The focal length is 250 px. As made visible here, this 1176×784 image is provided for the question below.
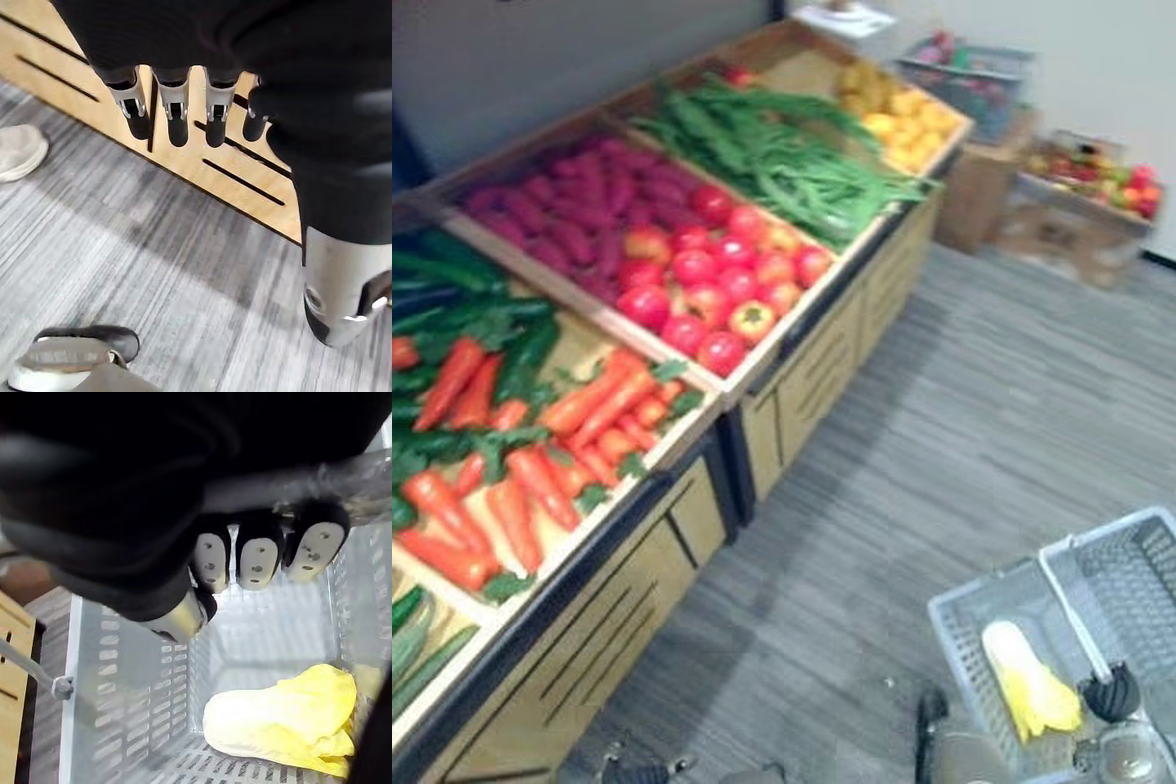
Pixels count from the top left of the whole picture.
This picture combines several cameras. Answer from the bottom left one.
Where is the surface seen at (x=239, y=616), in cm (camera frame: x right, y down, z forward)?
(6.1, 4.1, 34.3)

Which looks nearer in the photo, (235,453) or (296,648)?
(235,453)

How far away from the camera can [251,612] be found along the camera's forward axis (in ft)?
1.109

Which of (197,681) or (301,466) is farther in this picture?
(197,681)

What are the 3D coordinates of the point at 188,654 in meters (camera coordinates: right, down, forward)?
(-0.010, 0.092, 0.341)

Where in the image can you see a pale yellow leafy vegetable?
(290, 715)

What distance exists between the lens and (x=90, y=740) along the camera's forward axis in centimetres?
19.7

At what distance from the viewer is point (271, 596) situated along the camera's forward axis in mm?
334

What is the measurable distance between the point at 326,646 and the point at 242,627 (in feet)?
0.345

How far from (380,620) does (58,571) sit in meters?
0.174

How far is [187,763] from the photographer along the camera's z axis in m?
0.253

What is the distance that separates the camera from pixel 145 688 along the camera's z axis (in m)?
0.255

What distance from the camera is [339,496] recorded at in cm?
6.8

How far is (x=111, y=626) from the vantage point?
0.234 metres

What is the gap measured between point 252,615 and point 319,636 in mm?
87

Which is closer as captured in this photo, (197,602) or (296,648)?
(197,602)

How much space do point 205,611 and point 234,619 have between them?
0.242 meters

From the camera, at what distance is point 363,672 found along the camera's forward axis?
0.631 feet
